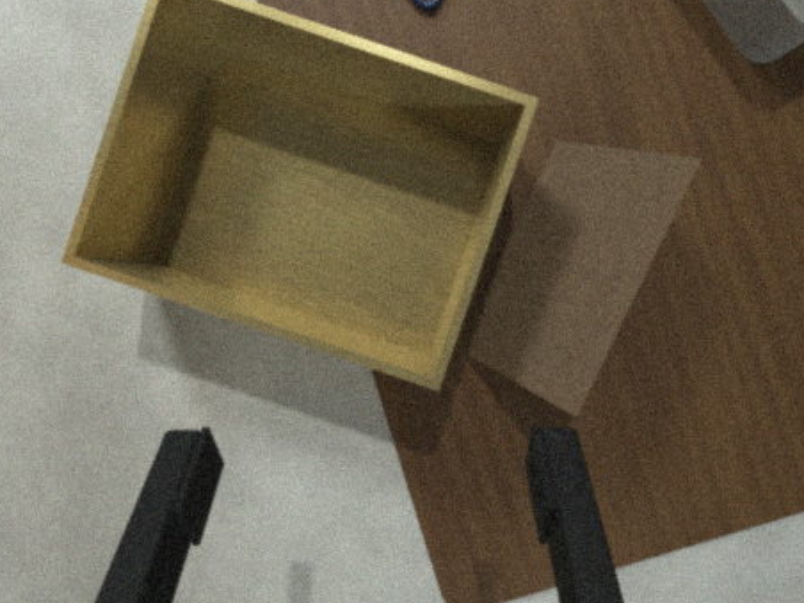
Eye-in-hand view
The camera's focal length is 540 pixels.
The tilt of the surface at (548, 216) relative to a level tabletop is 48 degrees.
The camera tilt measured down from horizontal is 87 degrees.
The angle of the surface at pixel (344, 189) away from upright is 90 degrees.
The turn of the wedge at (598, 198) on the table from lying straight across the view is 65 degrees.
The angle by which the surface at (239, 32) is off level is 90 degrees.
